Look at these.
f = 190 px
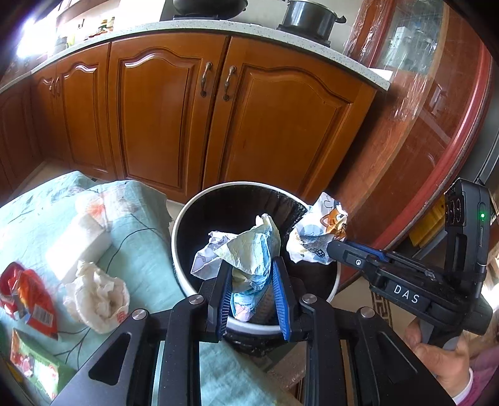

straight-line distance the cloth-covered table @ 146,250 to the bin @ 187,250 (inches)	2
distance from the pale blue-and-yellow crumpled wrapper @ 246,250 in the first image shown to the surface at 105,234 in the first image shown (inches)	6
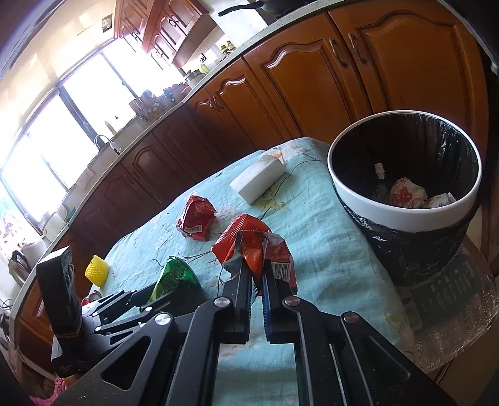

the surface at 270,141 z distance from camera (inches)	42
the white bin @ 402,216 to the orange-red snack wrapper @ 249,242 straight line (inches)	5
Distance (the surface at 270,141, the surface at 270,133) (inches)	3
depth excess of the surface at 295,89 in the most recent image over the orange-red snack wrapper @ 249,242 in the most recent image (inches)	21
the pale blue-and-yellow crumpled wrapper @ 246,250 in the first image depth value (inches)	5
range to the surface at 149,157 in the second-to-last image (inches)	25
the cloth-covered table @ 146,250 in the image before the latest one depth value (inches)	7
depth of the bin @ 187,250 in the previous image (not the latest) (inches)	8
